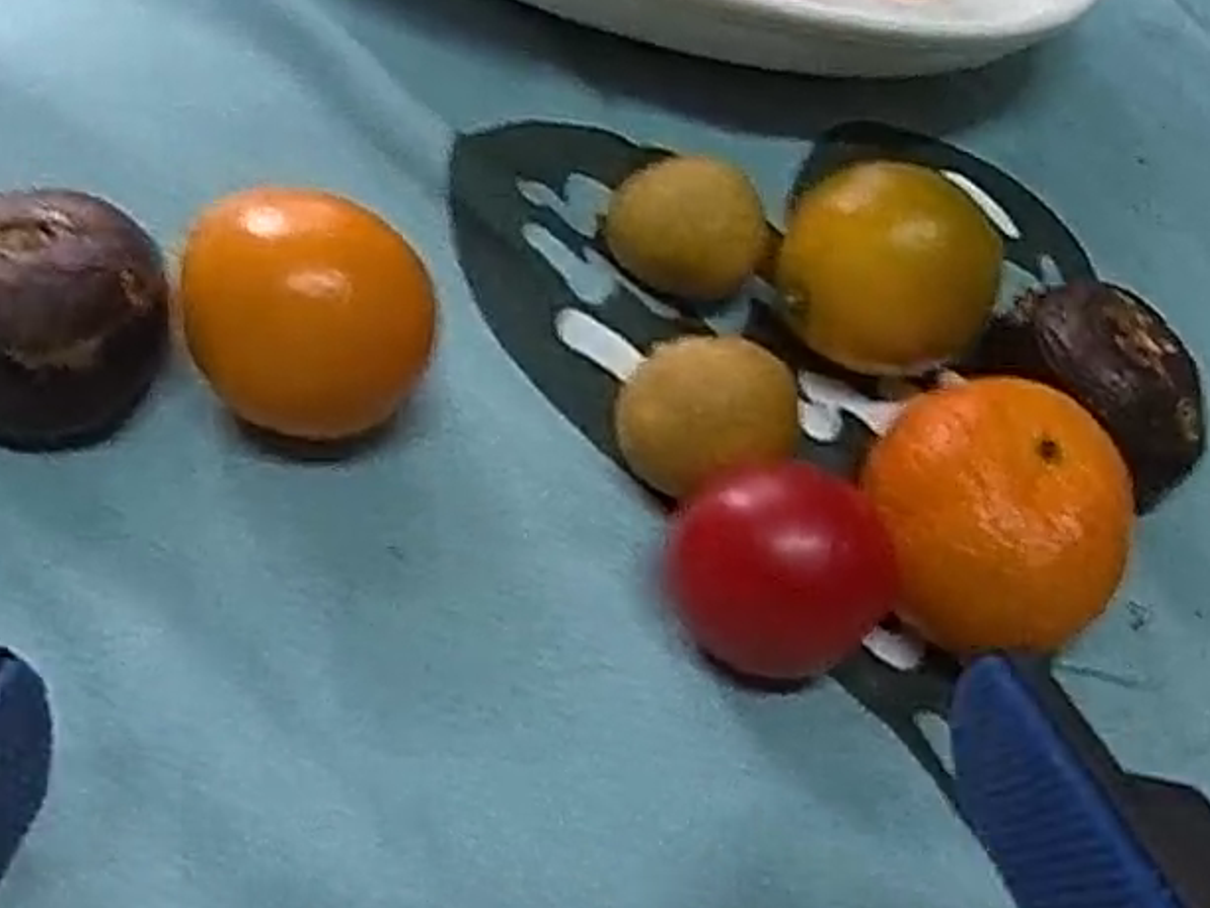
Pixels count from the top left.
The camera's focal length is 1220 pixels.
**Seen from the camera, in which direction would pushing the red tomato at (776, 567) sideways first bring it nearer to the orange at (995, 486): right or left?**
right

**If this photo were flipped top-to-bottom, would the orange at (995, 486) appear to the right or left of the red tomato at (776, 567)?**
right

